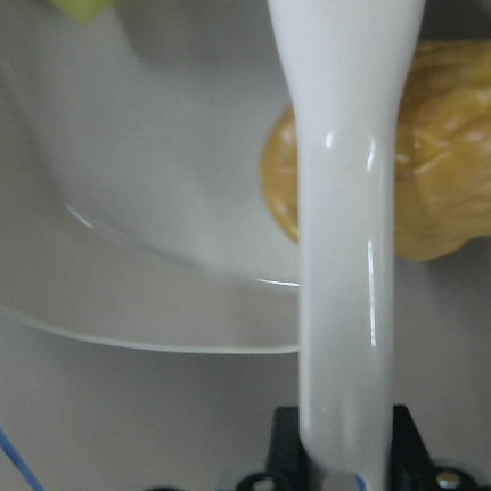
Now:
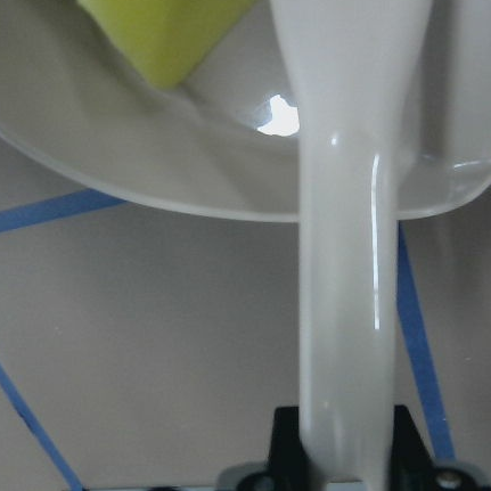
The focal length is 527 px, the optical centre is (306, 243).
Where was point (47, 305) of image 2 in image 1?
[24, 363]
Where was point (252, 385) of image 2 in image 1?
[203, 437]
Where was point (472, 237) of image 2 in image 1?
hidden
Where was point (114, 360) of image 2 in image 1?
[84, 411]
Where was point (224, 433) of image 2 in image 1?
[182, 476]
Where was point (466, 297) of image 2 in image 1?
hidden
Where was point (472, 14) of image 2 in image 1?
hidden
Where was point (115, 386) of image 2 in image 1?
[86, 433]
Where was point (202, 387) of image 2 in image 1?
[160, 437]
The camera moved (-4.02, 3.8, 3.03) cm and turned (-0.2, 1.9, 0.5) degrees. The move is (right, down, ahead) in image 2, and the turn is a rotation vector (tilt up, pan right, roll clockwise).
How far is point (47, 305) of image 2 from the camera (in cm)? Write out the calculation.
In image 1: (24, 363)
Lens distortion: small
Without the rotation = (24, 363) rotated by (0.2, -1.9, -0.5) degrees = (2, 366)
Parallax in y = 366 - 305 = 61 px
Pixels from centre = 366 - 243 = 123 px
Depth = (focal length * move down - pixels from centre * move ahead) / parallax = (527 * 3.8 - 123 * 3.03) / 61 = (2002.6 - 372.69) / 61 = 1629.91 / 61 = 26.7 cm
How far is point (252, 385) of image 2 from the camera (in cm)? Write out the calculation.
In image 1: (203, 437)
Lens distortion: small
Without the rotation = (203, 437) rotated by (0.2, -1.9, -0.5) degrees = (187, 437)
Parallax in x = 187 - 252 = -65 px
Pixels from centre = 187 - 306 = -119 px
Depth = (focal length * move right - pixels from centre * move ahead) / parallax = (527 * (-4.02) - (-119) * 3.03) / (-65) = (-2118.54 - (-360.57)) / (-65) = -1757.97 / (-65) = 27.0 cm
